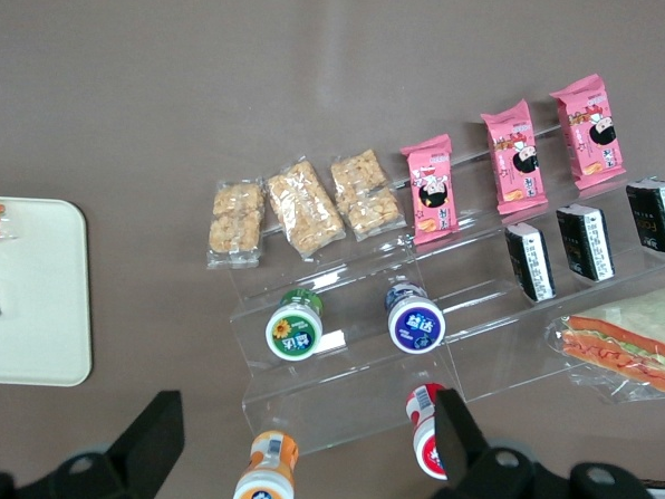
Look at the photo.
**Question:** Let me know the depth of the green lid. Round it. Not visible? Then just say 'n/a'.
**Answer:** 0.43 m

**Question:** depth of point [647, 186]
Round it.
**Answer:** 0.44 m

**Question:** Camera distance of point [527, 294]? Round it.
**Answer:** 0.46 m

